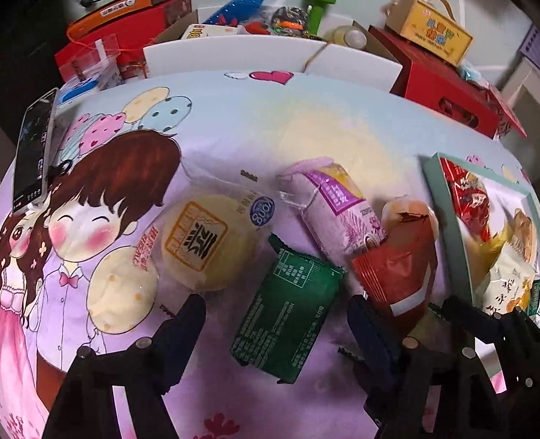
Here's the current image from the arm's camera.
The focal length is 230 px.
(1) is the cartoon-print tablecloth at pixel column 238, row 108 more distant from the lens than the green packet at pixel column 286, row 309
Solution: yep
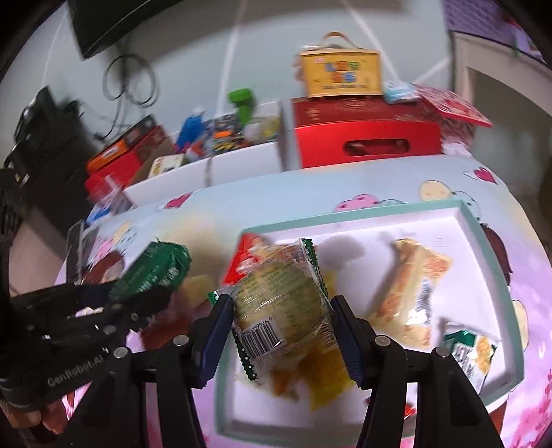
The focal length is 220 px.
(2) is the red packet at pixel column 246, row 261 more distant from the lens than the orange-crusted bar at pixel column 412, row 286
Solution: yep
